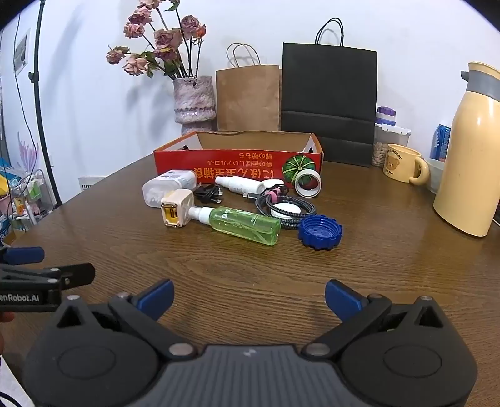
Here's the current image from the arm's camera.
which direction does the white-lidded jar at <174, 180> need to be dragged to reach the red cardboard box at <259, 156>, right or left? right
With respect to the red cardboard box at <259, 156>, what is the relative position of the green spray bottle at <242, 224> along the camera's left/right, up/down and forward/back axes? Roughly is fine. left 3 centimetres, then down 12 centimetres, then back 12 centimetres
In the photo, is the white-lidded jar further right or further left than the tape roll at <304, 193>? left
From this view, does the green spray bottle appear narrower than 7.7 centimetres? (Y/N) Y
